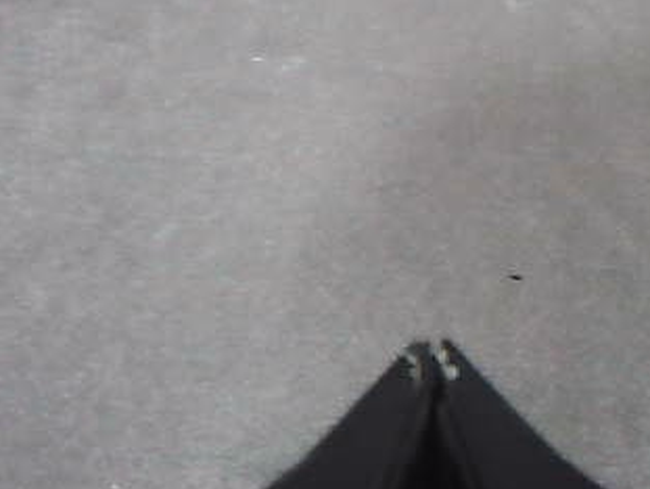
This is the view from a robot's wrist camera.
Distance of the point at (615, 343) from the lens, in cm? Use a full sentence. The distance between the lens and the point at (615, 343) is 27.6 cm.
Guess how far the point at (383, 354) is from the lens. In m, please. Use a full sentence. The range from the camera to the point at (383, 354) is 0.276 m.
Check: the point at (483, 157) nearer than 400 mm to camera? yes
